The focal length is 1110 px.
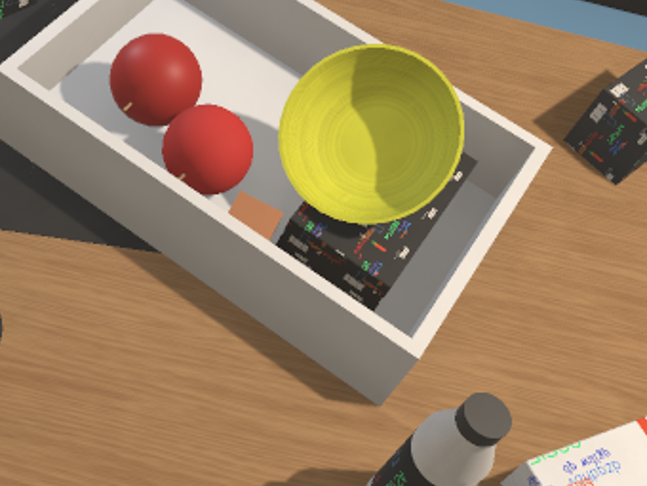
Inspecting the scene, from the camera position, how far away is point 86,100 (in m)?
0.926

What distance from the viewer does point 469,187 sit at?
1008 mm

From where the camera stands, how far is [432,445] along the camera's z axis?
719 millimetres

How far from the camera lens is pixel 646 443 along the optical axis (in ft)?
2.833

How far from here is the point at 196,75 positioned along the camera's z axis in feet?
2.945

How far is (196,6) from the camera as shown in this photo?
40.56 inches

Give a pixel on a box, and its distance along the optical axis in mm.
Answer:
(627, 464), 848 mm

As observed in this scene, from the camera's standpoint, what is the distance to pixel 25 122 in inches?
33.34

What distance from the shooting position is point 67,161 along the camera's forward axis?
33.53 inches
